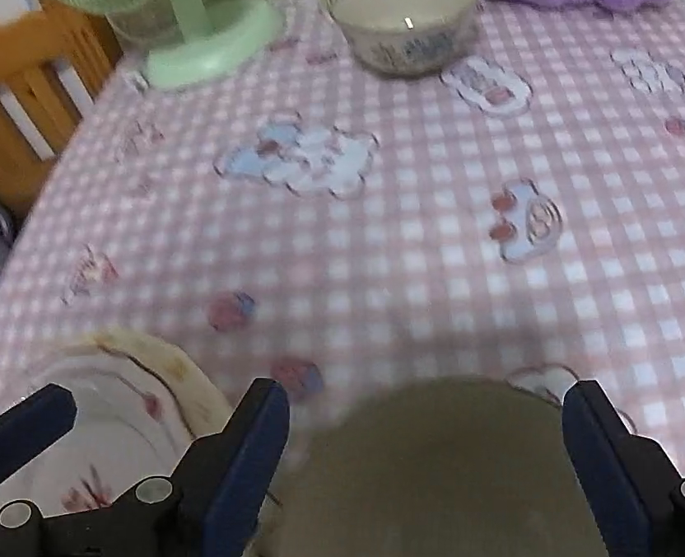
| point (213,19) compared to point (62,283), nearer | point (62,283) |
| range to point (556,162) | 33.5 cm |
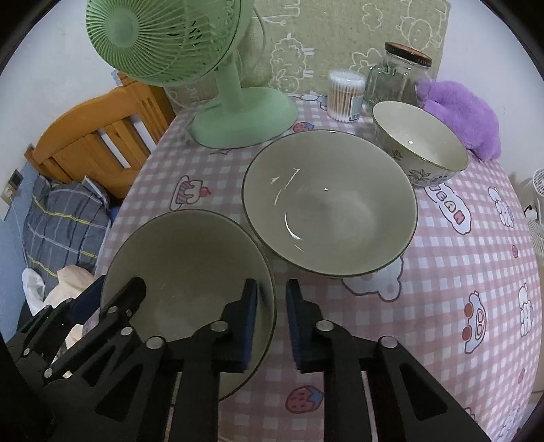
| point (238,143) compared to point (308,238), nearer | point (308,238) |
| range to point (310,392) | 13.1 cm |
